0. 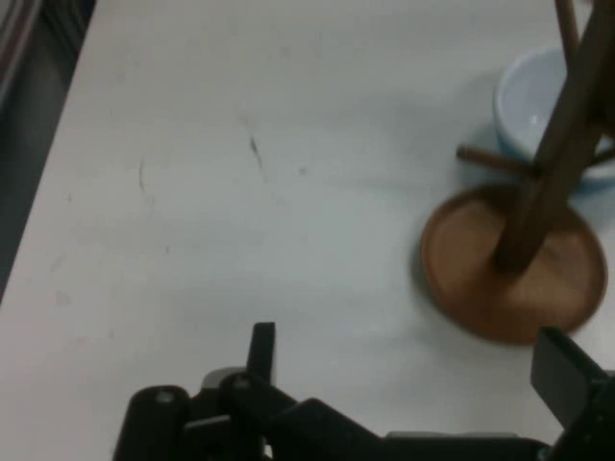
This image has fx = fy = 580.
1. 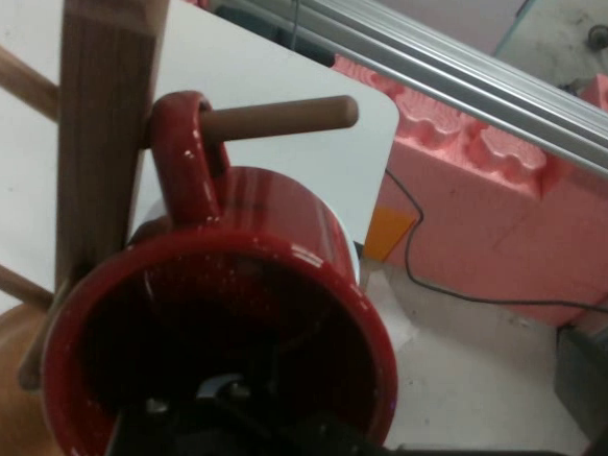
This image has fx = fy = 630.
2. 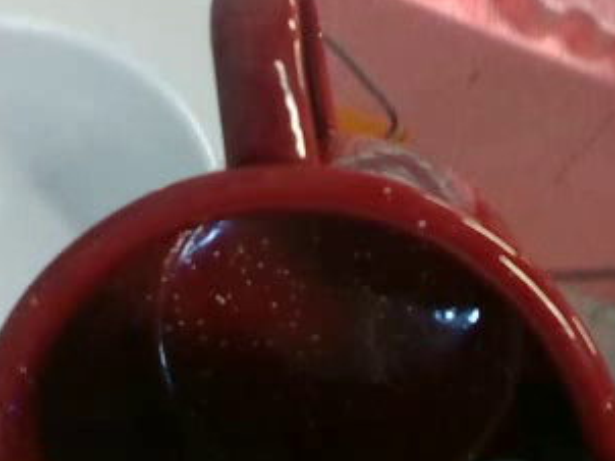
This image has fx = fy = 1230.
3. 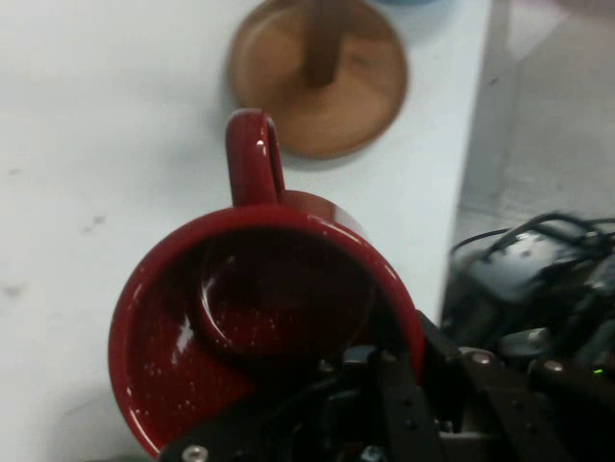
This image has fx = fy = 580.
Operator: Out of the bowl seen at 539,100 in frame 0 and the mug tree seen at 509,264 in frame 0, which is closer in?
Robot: the mug tree
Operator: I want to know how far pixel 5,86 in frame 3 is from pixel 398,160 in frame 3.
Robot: 12.8 inches
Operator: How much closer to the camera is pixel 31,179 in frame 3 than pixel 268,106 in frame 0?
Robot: 5.8 inches
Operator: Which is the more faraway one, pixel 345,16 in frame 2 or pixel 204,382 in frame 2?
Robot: pixel 345,16 in frame 2
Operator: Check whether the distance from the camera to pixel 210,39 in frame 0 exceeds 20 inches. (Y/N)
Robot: Y
